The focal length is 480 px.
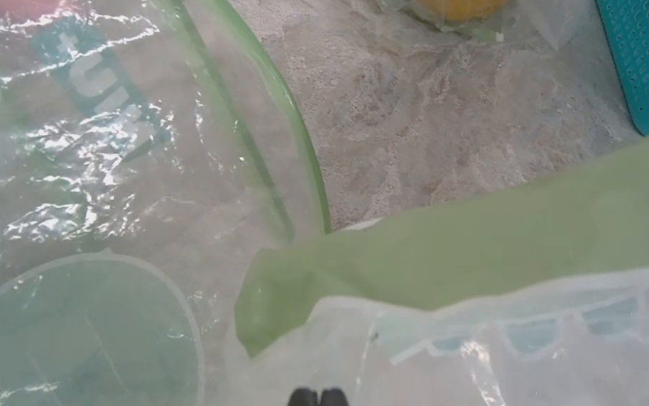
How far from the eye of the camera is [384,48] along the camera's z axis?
0.371 m

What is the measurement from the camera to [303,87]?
33.1 cm

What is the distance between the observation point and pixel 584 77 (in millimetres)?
450

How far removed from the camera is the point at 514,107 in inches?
15.76

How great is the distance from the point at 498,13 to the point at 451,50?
2.27 inches

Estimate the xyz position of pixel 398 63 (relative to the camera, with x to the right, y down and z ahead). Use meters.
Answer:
(0.059, -0.105, 0.371)

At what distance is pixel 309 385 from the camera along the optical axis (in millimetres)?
205

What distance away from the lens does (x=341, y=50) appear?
355 millimetres

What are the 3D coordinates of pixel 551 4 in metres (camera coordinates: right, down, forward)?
(0.172, -0.141, 0.345)

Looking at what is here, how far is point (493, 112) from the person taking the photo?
389 mm

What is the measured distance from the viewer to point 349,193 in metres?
0.315

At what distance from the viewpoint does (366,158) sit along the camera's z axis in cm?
32.9

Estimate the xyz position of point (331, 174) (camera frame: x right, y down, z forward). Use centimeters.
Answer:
(0.4, -1.9, 31.4)
